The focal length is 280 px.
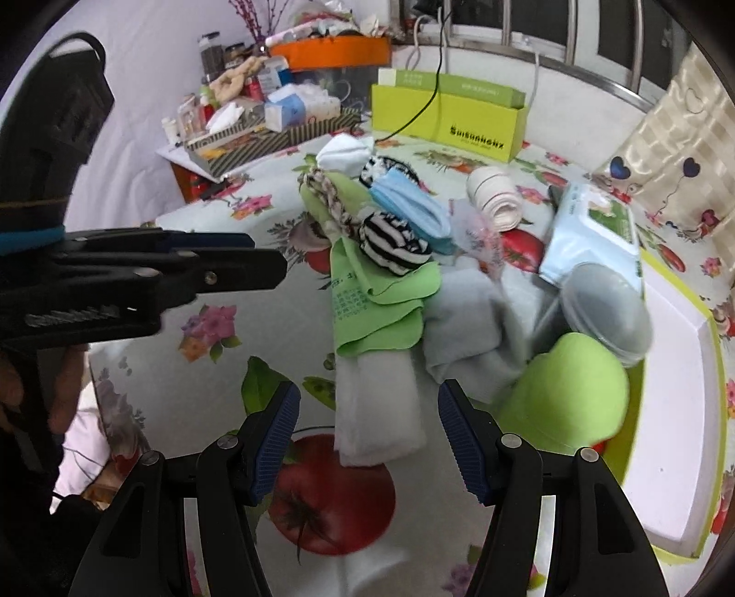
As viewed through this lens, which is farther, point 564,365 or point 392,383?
point 392,383

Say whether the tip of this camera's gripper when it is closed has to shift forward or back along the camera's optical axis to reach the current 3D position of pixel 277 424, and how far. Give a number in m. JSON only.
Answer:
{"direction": "back", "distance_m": 0.041}

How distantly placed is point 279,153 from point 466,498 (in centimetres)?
50.7

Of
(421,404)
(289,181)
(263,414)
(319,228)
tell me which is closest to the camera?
(263,414)

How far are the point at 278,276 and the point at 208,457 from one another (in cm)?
8.4

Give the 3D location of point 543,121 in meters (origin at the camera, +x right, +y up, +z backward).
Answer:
(0.361, 0.390, -0.394)

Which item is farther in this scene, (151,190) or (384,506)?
(151,190)

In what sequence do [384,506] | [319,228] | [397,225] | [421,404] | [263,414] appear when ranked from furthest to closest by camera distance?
[319,228] > [397,225] > [421,404] > [384,506] > [263,414]

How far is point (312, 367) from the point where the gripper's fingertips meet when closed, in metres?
0.05

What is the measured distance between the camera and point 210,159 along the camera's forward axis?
35.1cm

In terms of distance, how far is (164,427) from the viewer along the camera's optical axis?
14.0 cm

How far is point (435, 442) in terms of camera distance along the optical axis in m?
0.14

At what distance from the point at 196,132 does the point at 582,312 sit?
0.83m

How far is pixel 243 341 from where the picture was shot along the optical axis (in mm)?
181

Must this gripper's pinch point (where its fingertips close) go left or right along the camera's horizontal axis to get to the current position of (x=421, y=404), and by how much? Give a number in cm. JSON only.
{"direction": "right", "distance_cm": 3.0}

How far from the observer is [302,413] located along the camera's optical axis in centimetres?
15.0

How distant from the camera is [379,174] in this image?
0.22 meters

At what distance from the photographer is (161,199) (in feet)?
2.71

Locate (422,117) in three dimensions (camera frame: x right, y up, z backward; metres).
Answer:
(0.096, 0.337, -0.398)

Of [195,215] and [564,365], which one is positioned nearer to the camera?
[564,365]

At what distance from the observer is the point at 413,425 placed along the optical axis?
0.12 meters

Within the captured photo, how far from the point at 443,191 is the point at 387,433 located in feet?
0.91

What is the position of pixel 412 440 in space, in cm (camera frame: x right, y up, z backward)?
(2.0, -5.5, -11.2)

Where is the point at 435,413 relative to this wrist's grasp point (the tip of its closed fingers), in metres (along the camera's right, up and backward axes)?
(0.038, -0.020, -0.019)

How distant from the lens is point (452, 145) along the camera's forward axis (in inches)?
15.97

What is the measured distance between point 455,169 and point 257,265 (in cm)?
33.0

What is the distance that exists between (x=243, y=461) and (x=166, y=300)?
0.05 meters
